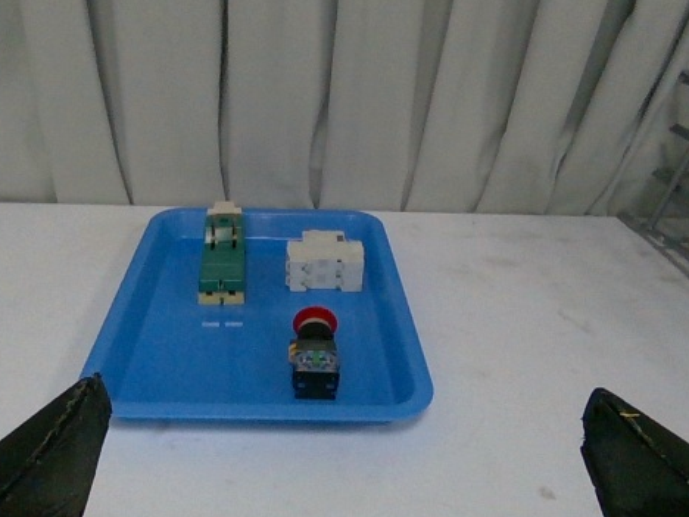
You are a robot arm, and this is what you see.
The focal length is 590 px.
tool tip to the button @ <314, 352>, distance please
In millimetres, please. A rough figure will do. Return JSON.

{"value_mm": 361}

